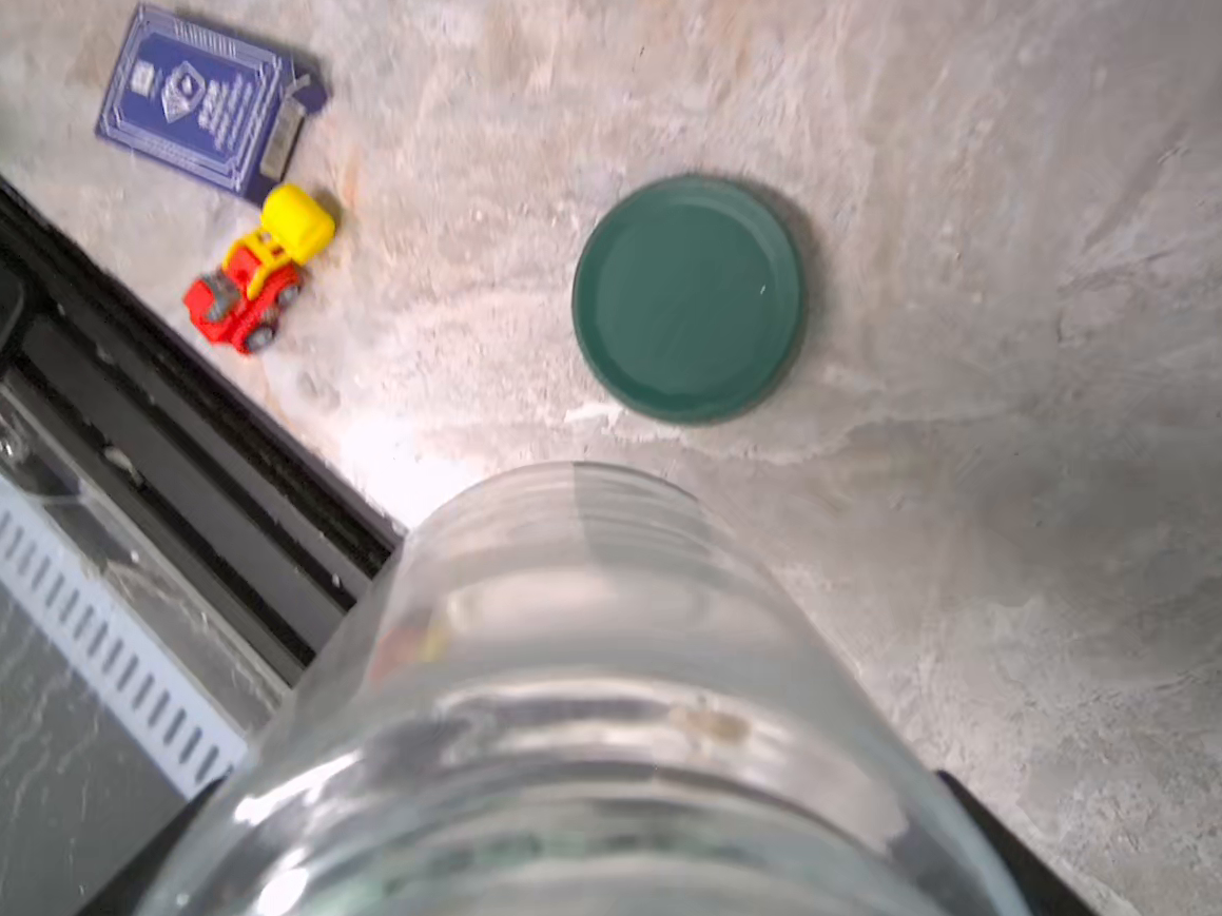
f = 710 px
What's the actual width across the dark green lid, in m? Return JSON.

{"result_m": 0.081}

